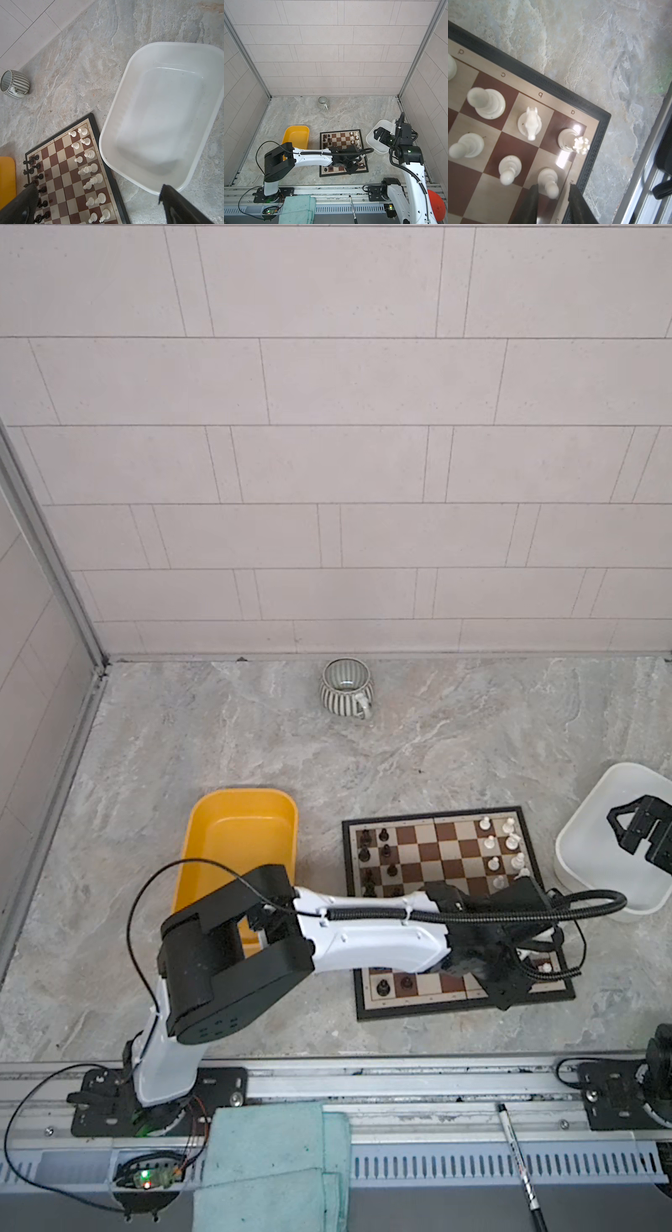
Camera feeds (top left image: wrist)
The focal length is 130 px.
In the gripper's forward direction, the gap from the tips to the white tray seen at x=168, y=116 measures 179 mm.
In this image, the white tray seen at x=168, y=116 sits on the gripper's right.
